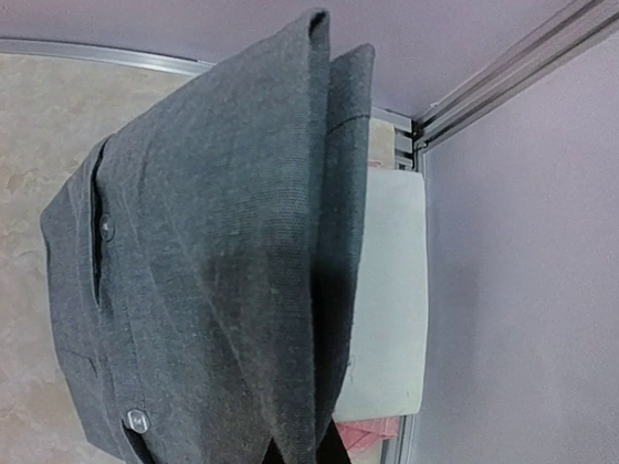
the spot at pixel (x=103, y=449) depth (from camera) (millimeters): 240
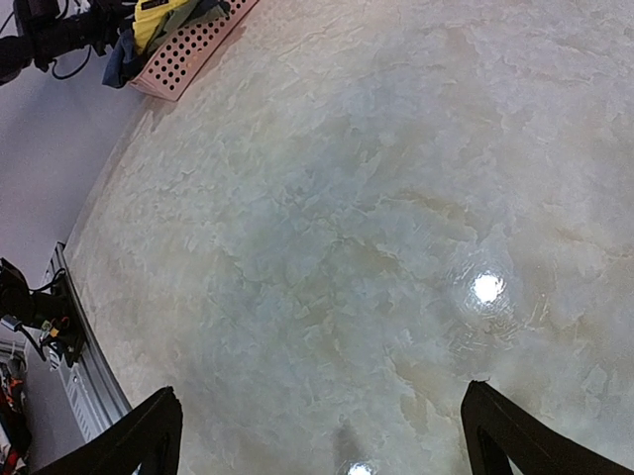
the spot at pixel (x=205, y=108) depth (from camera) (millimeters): 421
